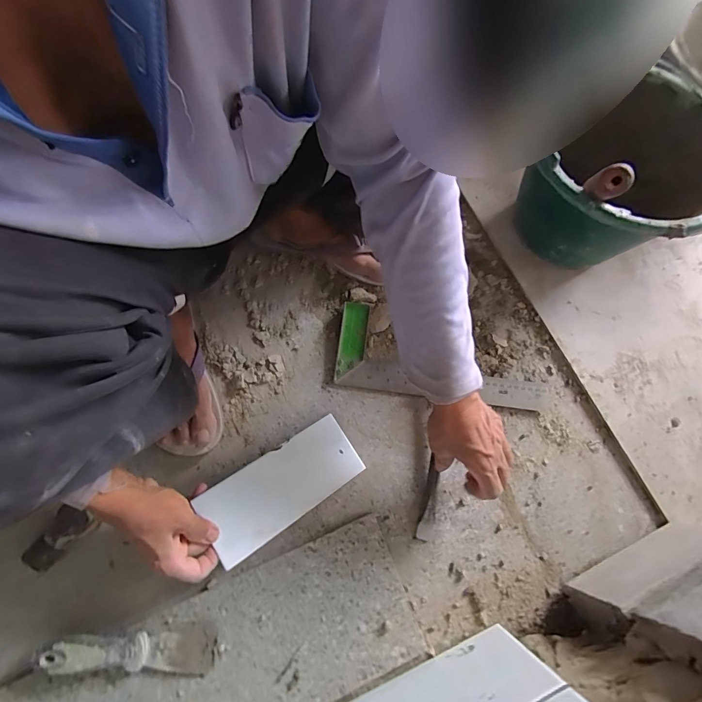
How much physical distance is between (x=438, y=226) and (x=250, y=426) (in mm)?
354

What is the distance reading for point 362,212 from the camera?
35.1 cm

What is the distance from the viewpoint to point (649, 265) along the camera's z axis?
0.599m

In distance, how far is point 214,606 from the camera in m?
0.422

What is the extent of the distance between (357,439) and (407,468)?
0.252ft

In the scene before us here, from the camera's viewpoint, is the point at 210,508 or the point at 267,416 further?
the point at 267,416

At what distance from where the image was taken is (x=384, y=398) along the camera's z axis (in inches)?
20.70

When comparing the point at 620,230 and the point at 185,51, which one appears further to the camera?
the point at 620,230

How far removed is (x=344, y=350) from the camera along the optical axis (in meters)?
0.538

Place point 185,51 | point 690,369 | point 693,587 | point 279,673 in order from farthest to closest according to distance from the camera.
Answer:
point 690,369, point 279,673, point 693,587, point 185,51

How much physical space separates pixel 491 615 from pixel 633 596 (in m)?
0.152

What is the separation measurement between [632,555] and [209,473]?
516mm

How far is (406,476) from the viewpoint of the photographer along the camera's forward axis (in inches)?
19.35

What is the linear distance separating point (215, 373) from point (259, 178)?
30.5 cm

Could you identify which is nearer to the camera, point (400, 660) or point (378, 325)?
point (400, 660)

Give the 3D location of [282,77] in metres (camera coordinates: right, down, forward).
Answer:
(-0.041, -0.163, 0.221)

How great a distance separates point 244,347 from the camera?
54.4cm

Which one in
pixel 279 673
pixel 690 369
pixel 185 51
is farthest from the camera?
pixel 690 369

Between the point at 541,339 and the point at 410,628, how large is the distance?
0.421 meters

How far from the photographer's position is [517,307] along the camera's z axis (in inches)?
22.51

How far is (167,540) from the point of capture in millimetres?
368

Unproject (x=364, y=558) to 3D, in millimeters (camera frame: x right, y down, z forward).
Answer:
(17, 249, 447)

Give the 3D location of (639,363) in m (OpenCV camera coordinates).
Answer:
(0.420, 0.019, 0.541)
